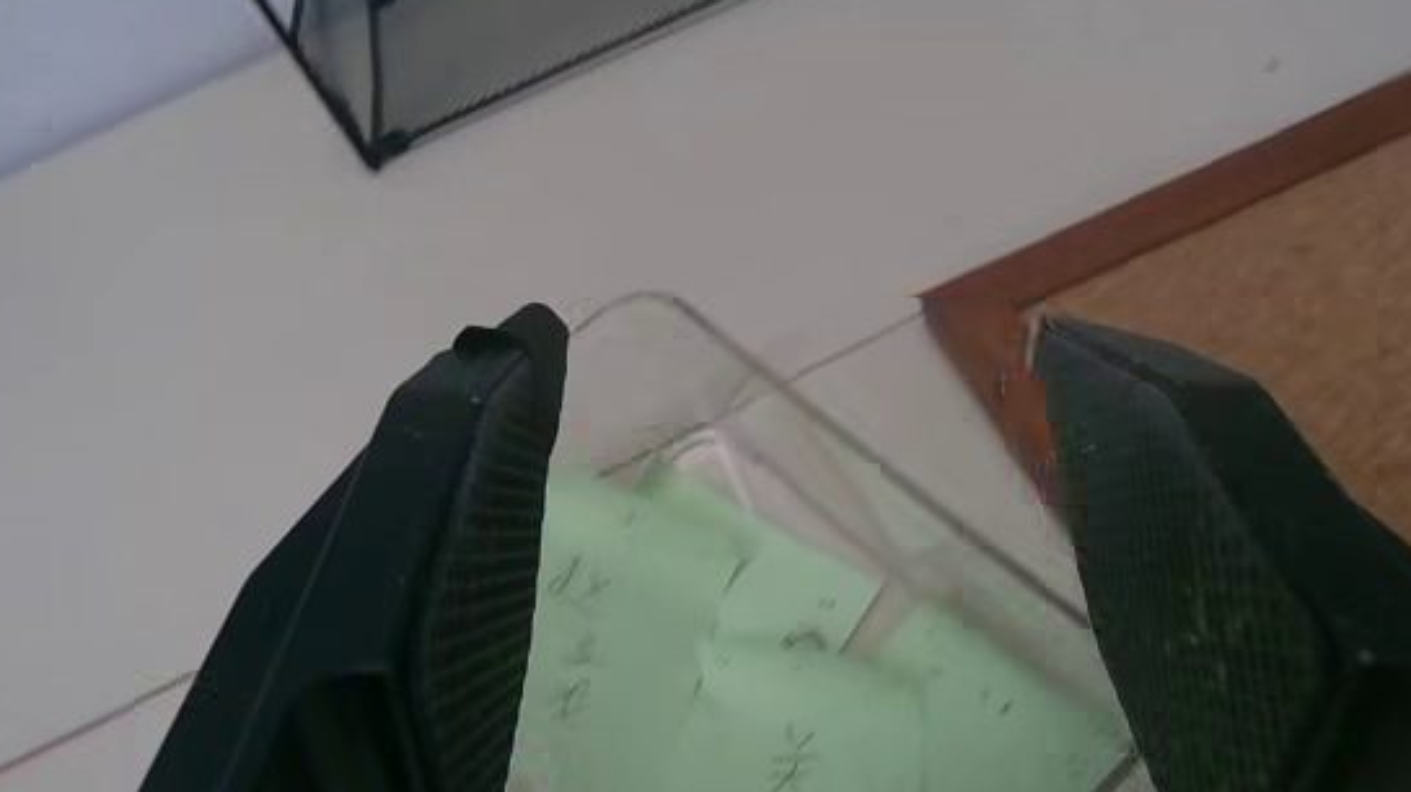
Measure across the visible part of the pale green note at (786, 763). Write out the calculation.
Physical span ≈ 4.9 cm
Edges: (675, 757), (921, 771)
Span in the image = √((921 - 675)² + (771 - 757)²) = 246 px
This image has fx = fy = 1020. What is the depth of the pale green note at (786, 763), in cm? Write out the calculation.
Depth = focal length · physical span / span in the image = 1020 · 4.9 / 246 = 20.3 cm
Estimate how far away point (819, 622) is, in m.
0.22
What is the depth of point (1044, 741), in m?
0.19
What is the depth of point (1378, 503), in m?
0.20
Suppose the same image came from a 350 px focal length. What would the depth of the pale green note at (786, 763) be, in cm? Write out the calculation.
Depth = focal length · physical span / span in the image = 350 · 4.9 / 246 = 7.0 cm
